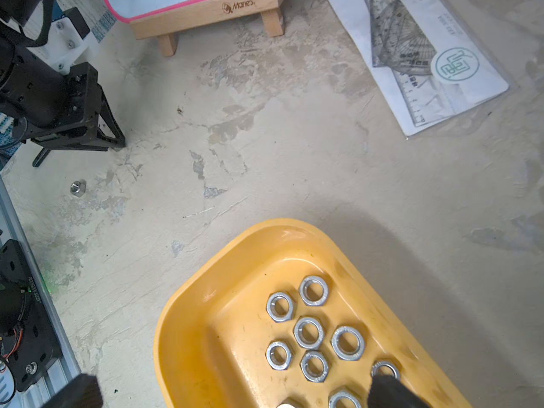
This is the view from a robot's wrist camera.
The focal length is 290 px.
Ignoring sideways offset, the yellow tray at (222, 389) is ahead of the fingertips along the gripper's axis by 110 mm.
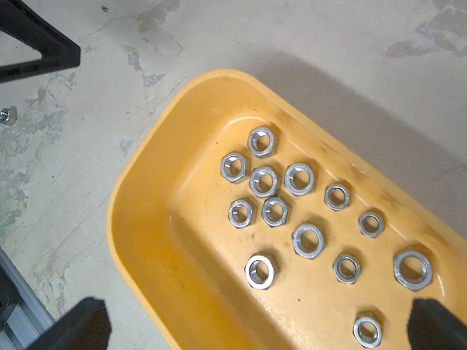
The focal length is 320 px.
Ignoring sideways offset, the yellow tray at (268, 349) is ahead of the fingertips along the gripper's axis by 91 mm.
